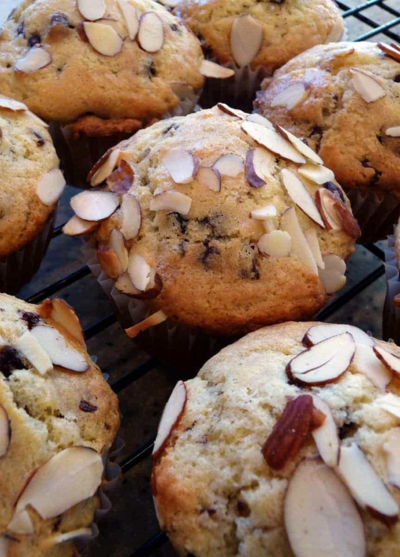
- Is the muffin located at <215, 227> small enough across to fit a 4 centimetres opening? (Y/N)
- N.
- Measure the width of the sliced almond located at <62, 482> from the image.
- 1.1 centimetres.
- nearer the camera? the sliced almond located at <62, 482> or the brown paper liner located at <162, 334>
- The sliced almond.
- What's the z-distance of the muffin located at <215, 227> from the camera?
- 21.5 centimetres.
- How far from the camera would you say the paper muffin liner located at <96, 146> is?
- 26.5 centimetres.
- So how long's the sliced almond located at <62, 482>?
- 2.1 centimetres.
